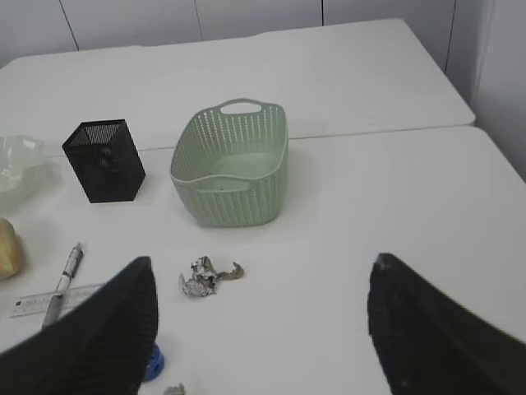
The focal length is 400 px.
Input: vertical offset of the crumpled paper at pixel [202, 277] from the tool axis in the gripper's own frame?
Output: down by 0.226 m
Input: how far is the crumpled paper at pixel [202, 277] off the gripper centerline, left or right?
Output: left by 0.064 m
